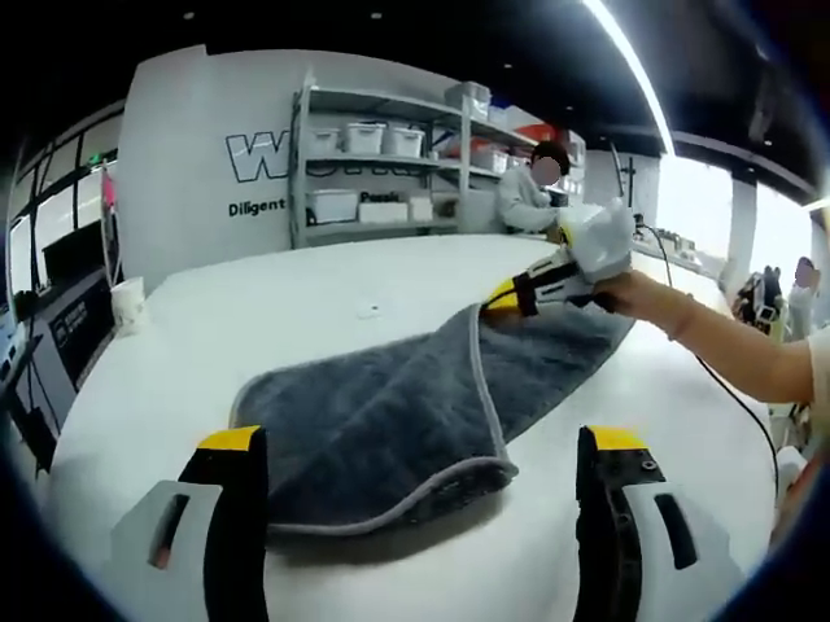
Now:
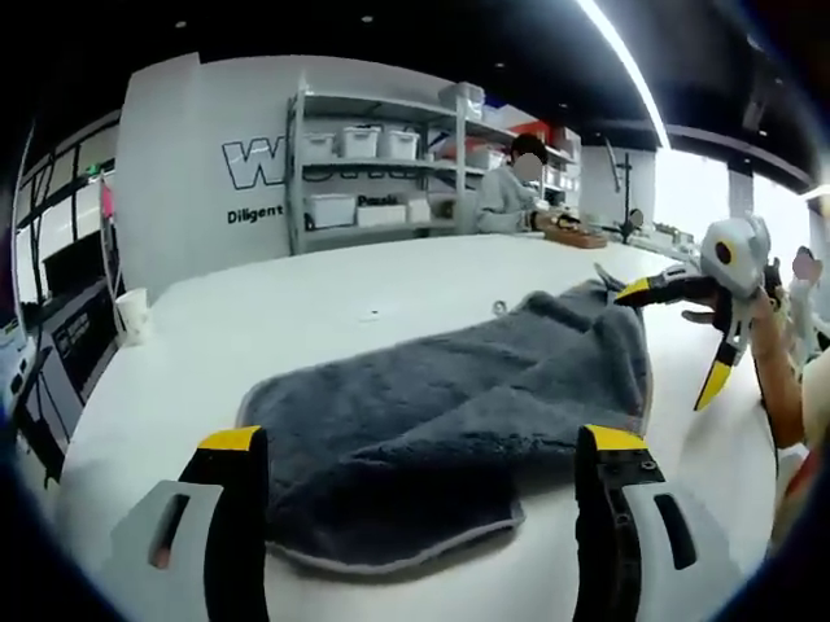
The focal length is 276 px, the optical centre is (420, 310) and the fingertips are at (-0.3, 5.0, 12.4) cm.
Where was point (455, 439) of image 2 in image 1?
[450, 438]
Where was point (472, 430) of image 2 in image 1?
[468, 429]
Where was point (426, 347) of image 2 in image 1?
[425, 345]
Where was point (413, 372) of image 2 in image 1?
[411, 370]
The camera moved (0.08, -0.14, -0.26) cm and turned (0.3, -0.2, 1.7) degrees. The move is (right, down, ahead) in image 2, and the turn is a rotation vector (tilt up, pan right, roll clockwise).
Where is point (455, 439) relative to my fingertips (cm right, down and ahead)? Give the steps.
Same point in image 1: (450, 438)
Lens distortion: small
With the camera's turn undone = (450, 438) rotated by (-0.3, 0.2, -1.7) degrees = (455, 439)
Parallax in x = 455 - 455 = 0 px, too small to triangulate
Depth: about 13.2 cm
Right of the camera: about 1.9 cm
Down from the camera: about 6.8 cm
Offset = (right, down, depth) - fingertips = (1.9, 6.8, 13.2) - (-0.3, 5.0, 12.4) = (2.2, 1.8, 0.8) cm
If I closed now, would that point be between the fingertips? maybe
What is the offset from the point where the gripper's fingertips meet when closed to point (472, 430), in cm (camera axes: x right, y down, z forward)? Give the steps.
Same point in image 1: (468, 429)
Lens distortion: small
With the camera's turn undone = (468, 429) rotated by (-0.3, 0.2, -1.7) degrees = (473, 429)
Parallax in x = 473 - 472 = 1 px, too small to triangulate
Depth: about 14.0 cm
Right of the camera: about 2.9 cm
Down from the camera: about 6.7 cm
Offset = (right, down, depth) - fingertips = (2.9, 6.7, 14.0) - (-0.3, 5.0, 12.4) = (3.2, 1.7, 1.6) cm
If I closed now, would that point be between the fingertips? no
